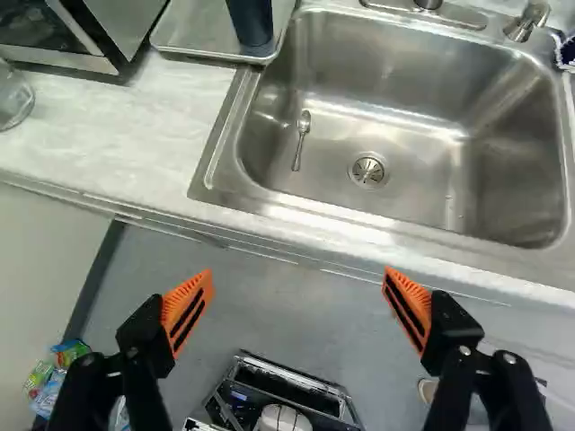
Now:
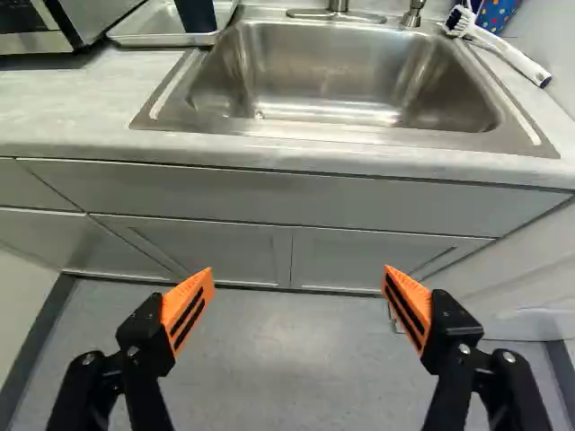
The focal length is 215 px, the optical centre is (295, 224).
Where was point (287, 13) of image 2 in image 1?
[360, 1]
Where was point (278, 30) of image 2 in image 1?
[347, 24]
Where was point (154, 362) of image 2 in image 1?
on the gripper
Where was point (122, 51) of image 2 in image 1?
[168, 60]
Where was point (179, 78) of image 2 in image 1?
[230, 123]
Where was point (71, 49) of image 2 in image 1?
[116, 72]
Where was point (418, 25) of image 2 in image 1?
[524, 40]
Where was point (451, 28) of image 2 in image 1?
[565, 60]
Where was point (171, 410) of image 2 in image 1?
[202, 342]
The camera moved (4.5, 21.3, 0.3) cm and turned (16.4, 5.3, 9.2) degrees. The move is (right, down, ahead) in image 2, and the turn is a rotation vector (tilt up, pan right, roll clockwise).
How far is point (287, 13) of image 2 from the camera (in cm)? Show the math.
In image 1: (360, 1)
Lens distortion: too large to triangulate
Depth ≈ 54.3 cm
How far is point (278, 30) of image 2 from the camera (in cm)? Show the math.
In image 1: (347, 24)
Lens distortion: small
Corrected for the turn = (347, 24) rotated by (-16.4, -5.3, -9.2) degrees = (297, 115)
Parallax in y = 115 − 30 = 85 px
Pixels from centre = 115 − 224 = -109 px
Depth = (focal length × move down − pixels from centre × move ahead) ÷ parallax = (215 × 21.3 − (-109) × 0.3) ÷ 85 = (4579.5 − (-32.7)) ÷ 85 = 4612.2 ÷ 85 = 54.3 cm
